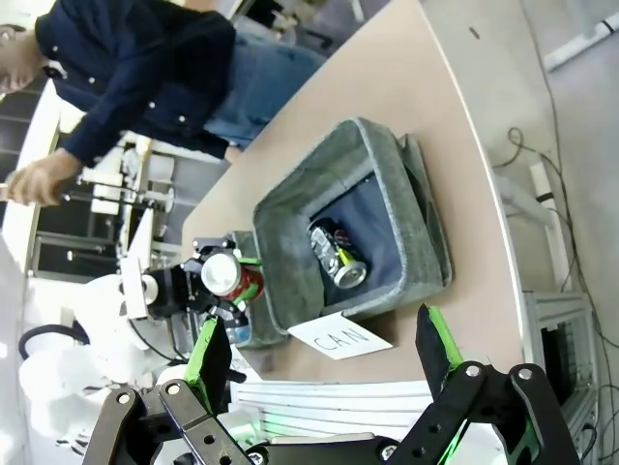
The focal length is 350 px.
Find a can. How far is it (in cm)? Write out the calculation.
Location: (338, 257)
Edges: (317, 221), (356, 285)
Apparent size = sqrt((356 - 317)^2 + (285 - 221)^2) = 75 px
True size ≈ 11.5 cm
Distance = focal length * true size / apparent size = 350 * 11.5 / 75 = 53.7 cm
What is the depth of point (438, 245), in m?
0.40
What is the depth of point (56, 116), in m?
4.20
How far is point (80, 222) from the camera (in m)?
4.91
